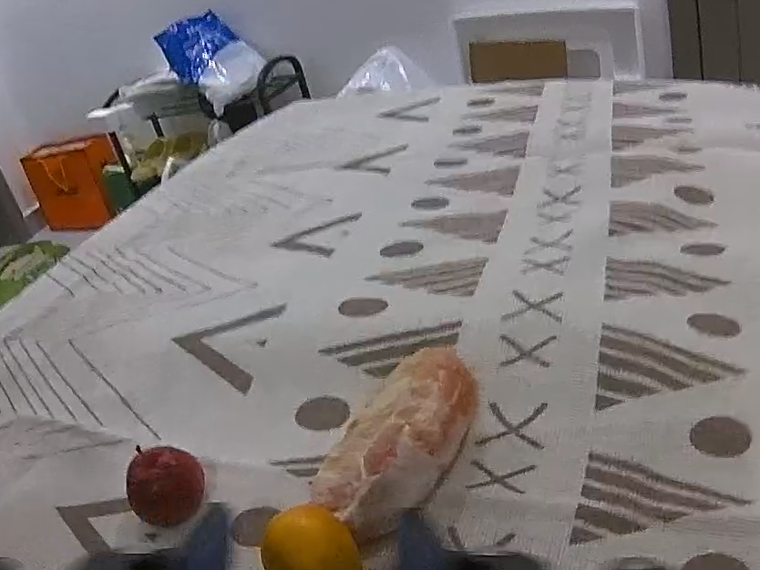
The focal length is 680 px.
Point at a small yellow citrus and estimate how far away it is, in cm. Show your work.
Pixel: (313, 558)
Edge pixels: (260, 556), (362, 556)
Apparent size = 362 - 260 = 102 px
Actual size: about 2.5 cm
Depth = focal length * actual size / apparent size = 680 * 2.5 / 102 = 16.7 cm
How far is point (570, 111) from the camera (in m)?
0.363
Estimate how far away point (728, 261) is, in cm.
21.8
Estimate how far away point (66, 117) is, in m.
2.322
